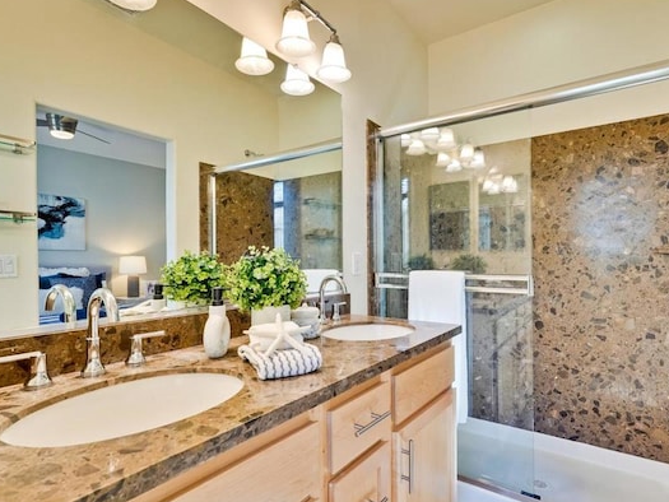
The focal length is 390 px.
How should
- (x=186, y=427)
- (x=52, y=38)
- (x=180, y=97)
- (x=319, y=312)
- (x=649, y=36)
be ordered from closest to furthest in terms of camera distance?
(x=186, y=427), (x=52, y=38), (x=180, y=97), (x=319, y=312), (x=649, y=36)

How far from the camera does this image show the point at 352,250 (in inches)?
80.0

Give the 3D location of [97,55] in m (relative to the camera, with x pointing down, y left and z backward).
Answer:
(-0.52, 0.63, -1.07)

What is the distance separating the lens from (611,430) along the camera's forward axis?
2.11 meters

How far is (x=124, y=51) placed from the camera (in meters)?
1.13

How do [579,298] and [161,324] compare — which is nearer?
[161,324]

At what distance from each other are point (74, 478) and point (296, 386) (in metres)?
0.42

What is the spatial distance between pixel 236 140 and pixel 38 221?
69 centimetres

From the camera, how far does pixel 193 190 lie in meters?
1.31

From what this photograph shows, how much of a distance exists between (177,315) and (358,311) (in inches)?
41.5

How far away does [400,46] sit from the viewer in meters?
2.47

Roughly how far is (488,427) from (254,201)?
70.9 inches

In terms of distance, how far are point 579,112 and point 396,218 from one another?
122 cm

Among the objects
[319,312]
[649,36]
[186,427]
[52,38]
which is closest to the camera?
[186,427]

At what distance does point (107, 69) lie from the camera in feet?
3.58

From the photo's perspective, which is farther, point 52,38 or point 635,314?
point 635,314

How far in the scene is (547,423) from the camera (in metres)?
2.29

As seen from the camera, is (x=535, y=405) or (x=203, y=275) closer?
(x=203, y=275)

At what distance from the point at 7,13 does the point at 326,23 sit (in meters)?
1.18

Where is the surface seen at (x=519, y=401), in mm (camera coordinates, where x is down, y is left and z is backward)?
(861, -1056, -2190)

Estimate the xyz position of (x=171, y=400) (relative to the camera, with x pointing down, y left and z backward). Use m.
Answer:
(0.35, 0.38, -0.93)

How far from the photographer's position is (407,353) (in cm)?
116

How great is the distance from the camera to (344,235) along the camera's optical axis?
77.9 inches
